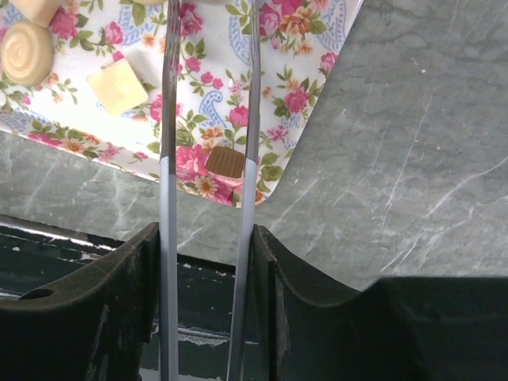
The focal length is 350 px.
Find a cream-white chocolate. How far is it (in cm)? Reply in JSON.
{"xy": [115, 85], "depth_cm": 20.1}
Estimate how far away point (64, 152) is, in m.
0.24
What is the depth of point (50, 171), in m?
0.24
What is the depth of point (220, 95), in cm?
22.2
